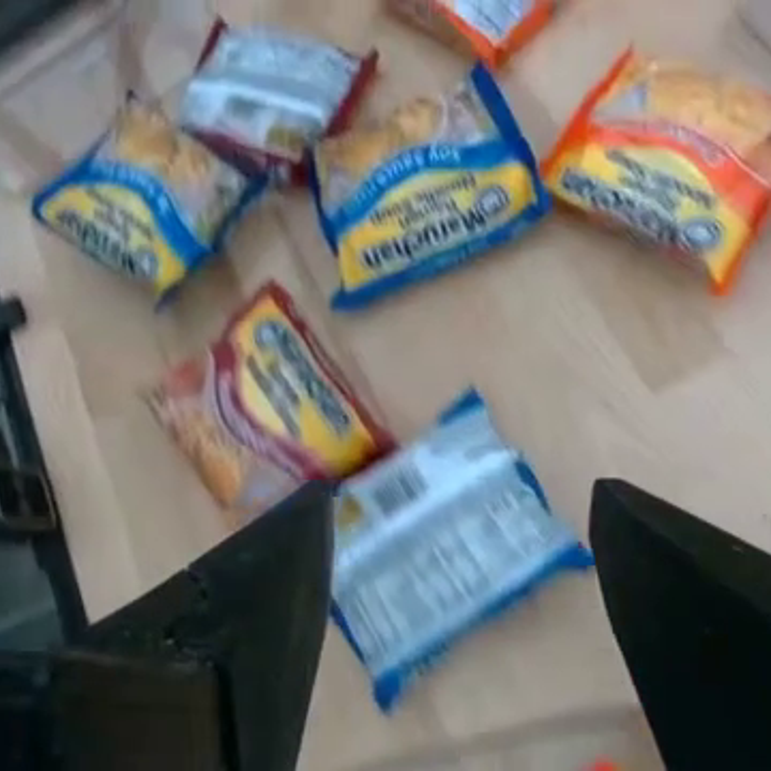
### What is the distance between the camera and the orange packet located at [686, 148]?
The orange packet located at [686, 148] sits about 379mm away.

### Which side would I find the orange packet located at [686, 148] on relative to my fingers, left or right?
My answer: right.

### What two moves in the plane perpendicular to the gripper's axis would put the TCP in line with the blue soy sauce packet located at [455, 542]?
In the tool frame, pointing the fingers straight at the blue soy sauce packet located at [455, 542] calls for a shift of 20mm to the right and 137mm down.

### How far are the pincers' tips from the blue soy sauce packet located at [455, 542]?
The fingertips are 243mm from the blue soy sauce packet located at [455, 542].

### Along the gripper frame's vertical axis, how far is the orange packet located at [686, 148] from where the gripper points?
The gripper's vertical error to the orange packet located at [686, 148], expressed in its own frame, is 46mm up.

